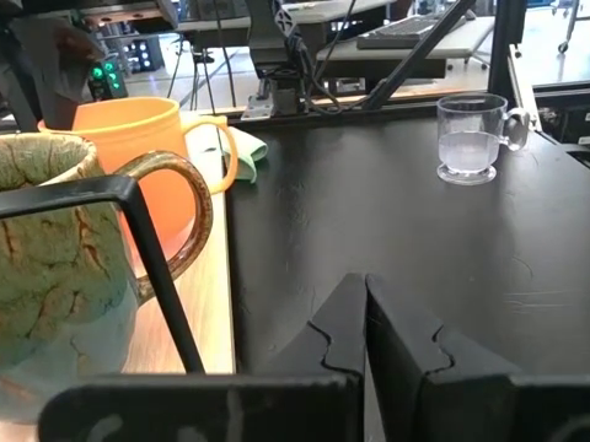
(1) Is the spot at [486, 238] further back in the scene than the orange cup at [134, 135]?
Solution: Yes.
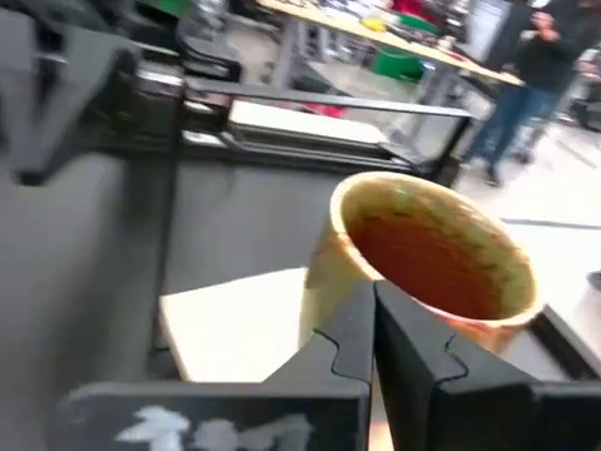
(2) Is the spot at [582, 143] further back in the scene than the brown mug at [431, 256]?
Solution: Yes.
